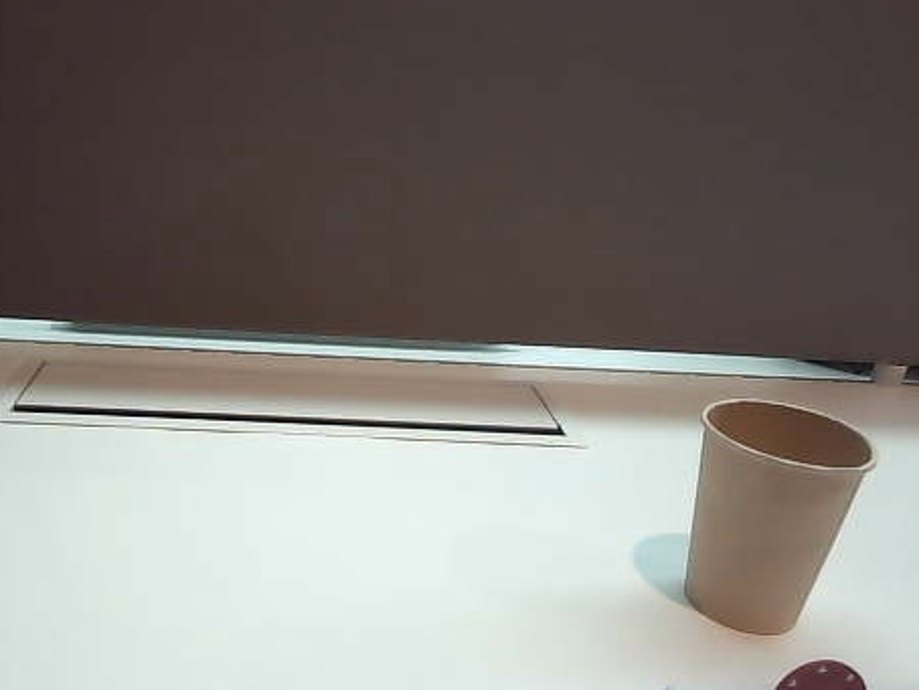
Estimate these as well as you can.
Input: Measure longest side of the tan paper cup.
Output: 0.109 m
